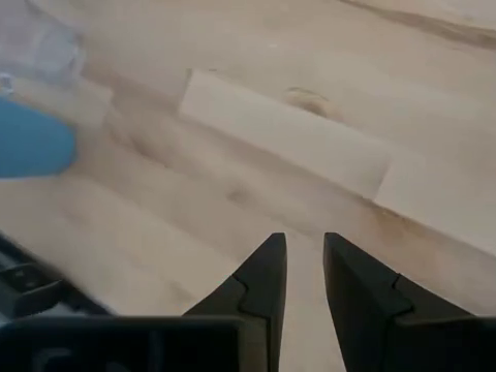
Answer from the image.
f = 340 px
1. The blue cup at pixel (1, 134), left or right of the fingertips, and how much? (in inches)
left: 9.2in
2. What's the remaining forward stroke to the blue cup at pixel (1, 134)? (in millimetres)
169mm
